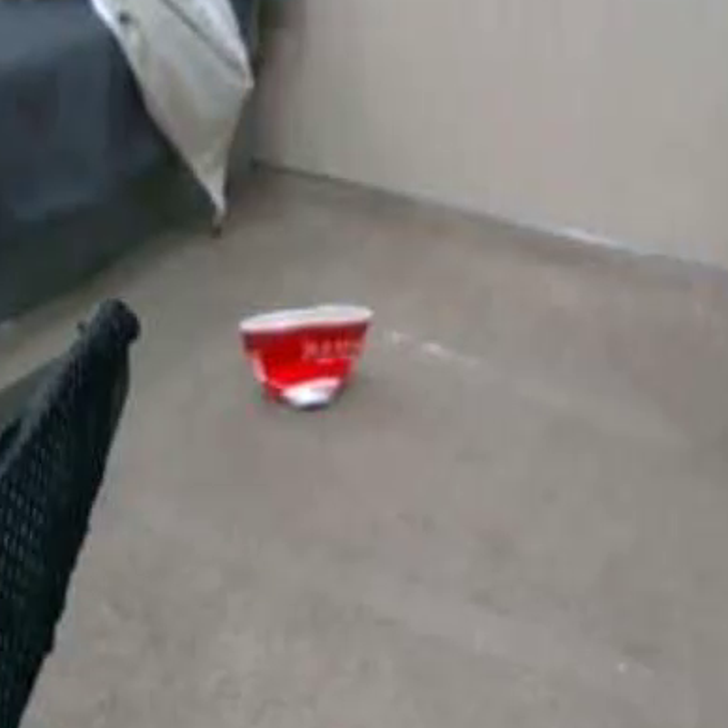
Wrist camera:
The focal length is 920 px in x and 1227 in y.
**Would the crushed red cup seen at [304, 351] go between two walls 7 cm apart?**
no

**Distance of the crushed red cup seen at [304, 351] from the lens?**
~113 cm

